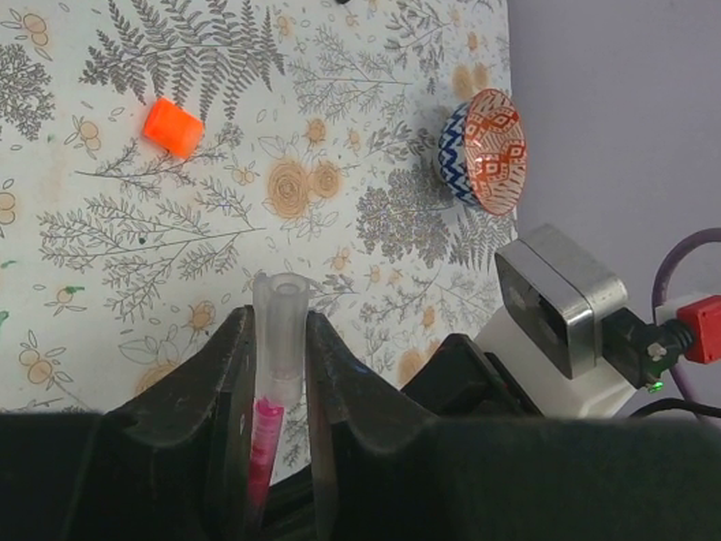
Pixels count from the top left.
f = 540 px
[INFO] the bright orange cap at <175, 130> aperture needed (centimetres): 3.3
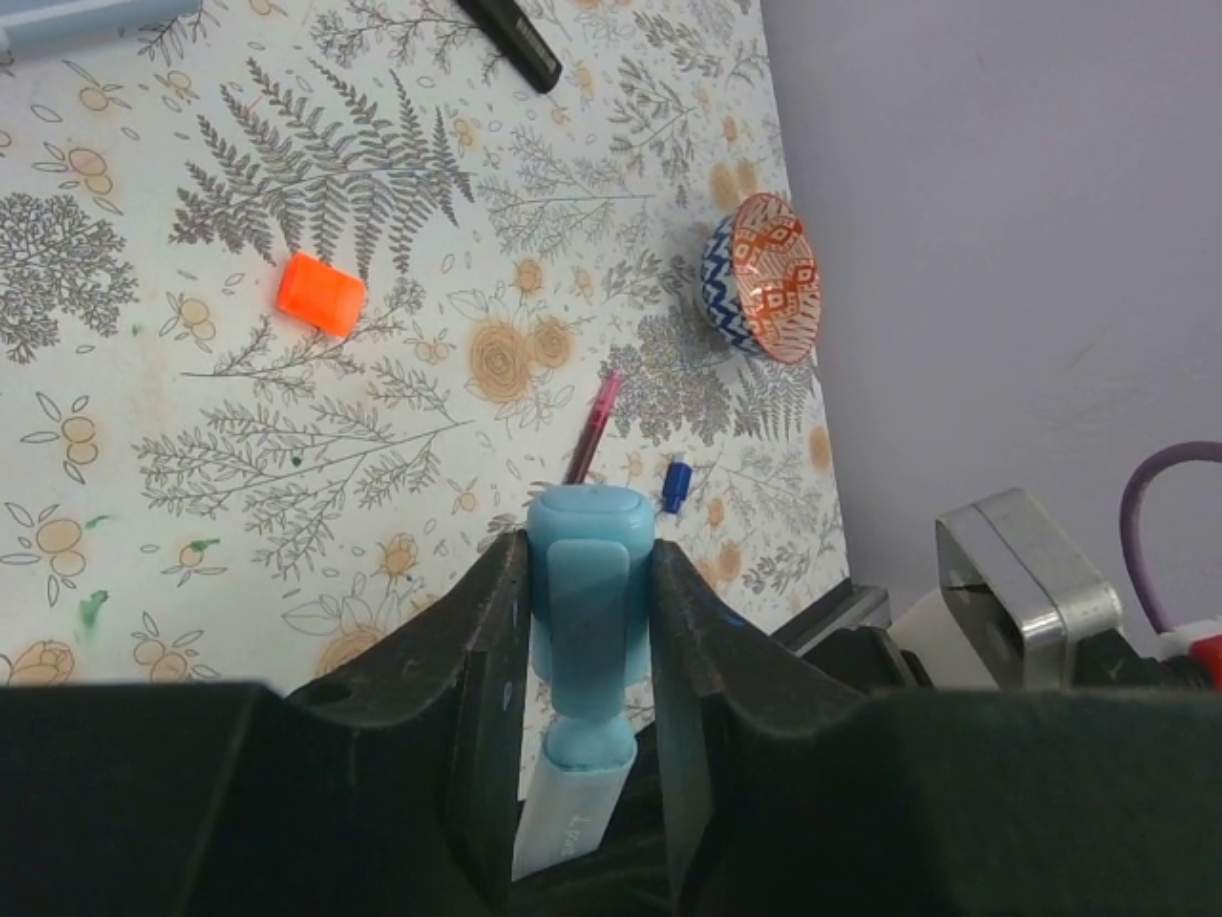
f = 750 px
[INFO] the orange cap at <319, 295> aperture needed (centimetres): 3.3
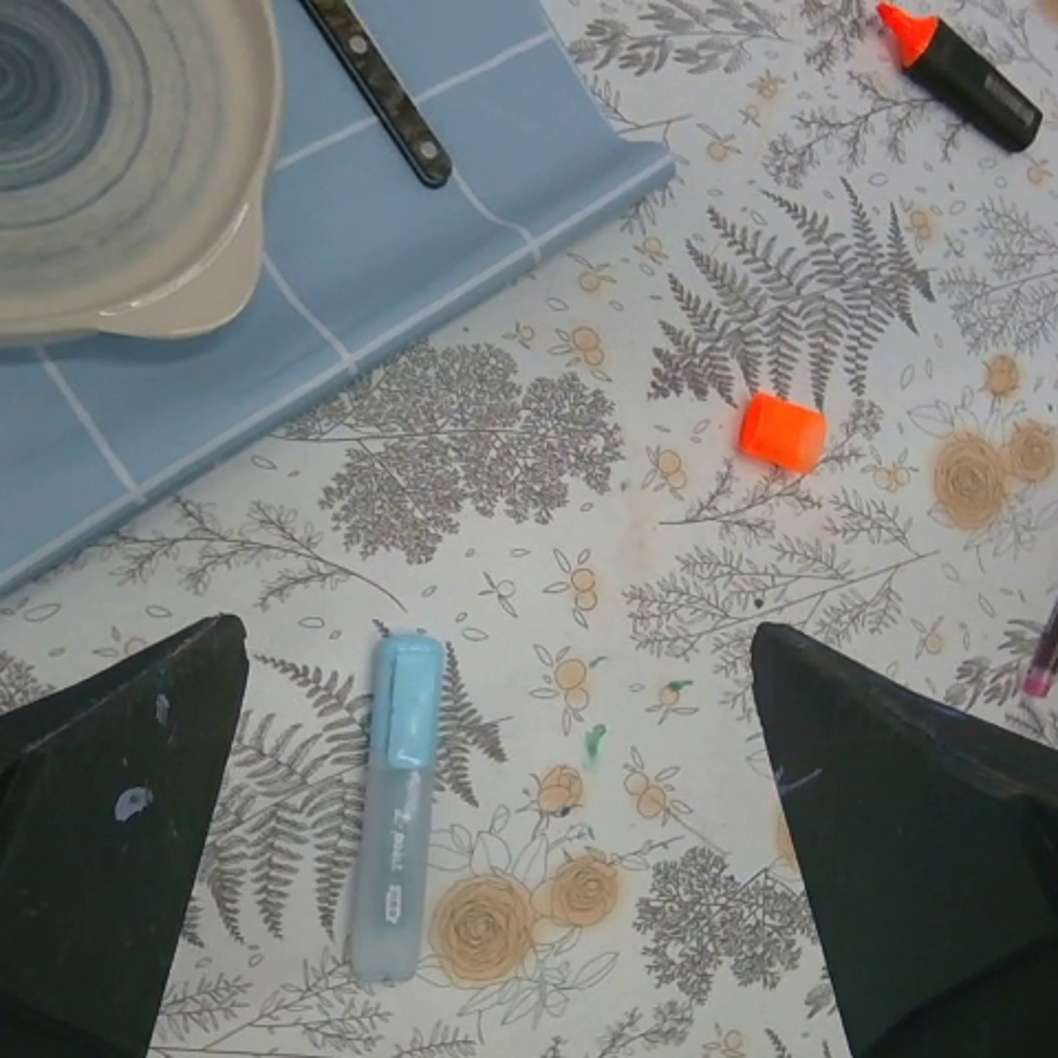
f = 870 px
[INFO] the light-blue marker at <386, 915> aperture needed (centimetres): 2.2
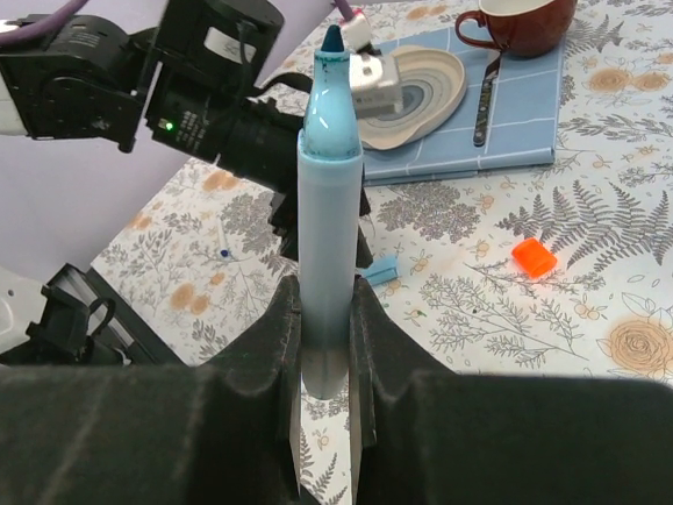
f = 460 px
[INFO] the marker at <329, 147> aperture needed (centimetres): 1.4
